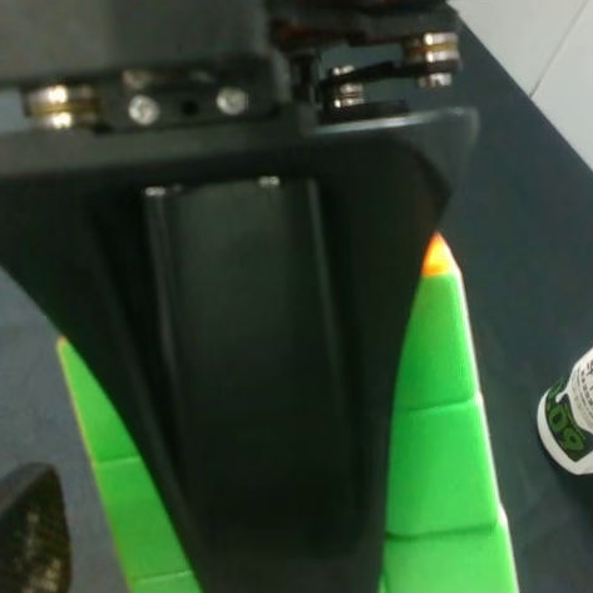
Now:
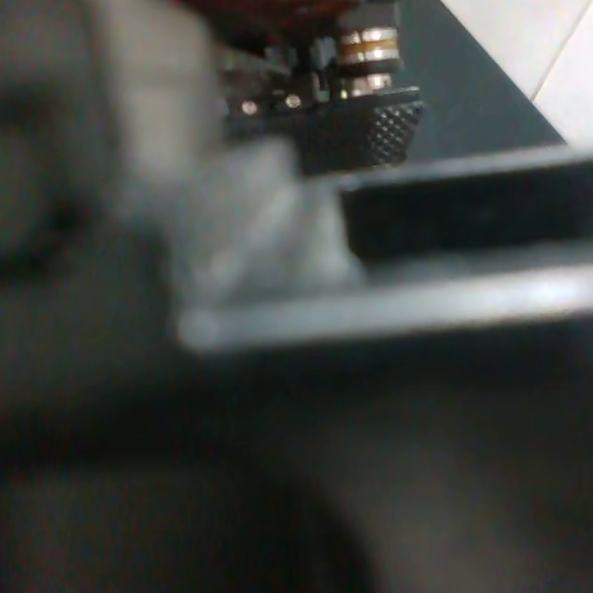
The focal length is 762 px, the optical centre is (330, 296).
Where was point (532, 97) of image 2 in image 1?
[530, 94]
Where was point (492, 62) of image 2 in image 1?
[495, 61]
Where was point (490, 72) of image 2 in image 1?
[494, 70]
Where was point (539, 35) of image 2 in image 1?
[538, 37]
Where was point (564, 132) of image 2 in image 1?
[561, 127]
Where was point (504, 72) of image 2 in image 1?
[507, 70]
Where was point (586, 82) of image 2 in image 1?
[581, 80]
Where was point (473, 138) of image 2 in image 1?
[476, 132]
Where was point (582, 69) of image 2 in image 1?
[577, 69]
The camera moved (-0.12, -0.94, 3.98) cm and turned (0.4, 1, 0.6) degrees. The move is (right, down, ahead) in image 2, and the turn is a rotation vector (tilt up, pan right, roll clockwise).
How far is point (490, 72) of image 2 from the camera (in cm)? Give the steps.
Same point in image 1: (494, 70)
Lens distortion: small
Without the rotation = (494, 70) rotated by (-0.4, -1, -0.6) degrees = (477, 75)
Parallax in x = 477 - 490 = -13 px
Pixels from centre = 477 - 330 = 147 px
Depth = (focal length × move right - pixels from centre × move ahead) / parallax = (762 × (-0.12) - 147 × 3.98) / (-13) = (-91.44 - 585.06) / (-13) = -676.5 / (-13) = 52.0 cm
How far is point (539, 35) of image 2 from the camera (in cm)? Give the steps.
Same point in image 1: (538, 37)
Lens distortion: small
Without the rotation = (538, 37) rotated by (-0.4, -1, -0.6) degrees = (521, 42)
Parallax in x = 521 - 539 = -18 px
Pixels from centre = 521 - 330 = 191 px
Depth = (focal length × move right - pixels from centre × move ahead) / parallax = (762 × (-0.12) - 191 × 3.98) / (-18) = (-91.44 - 760.18) / (-18) = -851.62 / (-18) = 47.3 cm
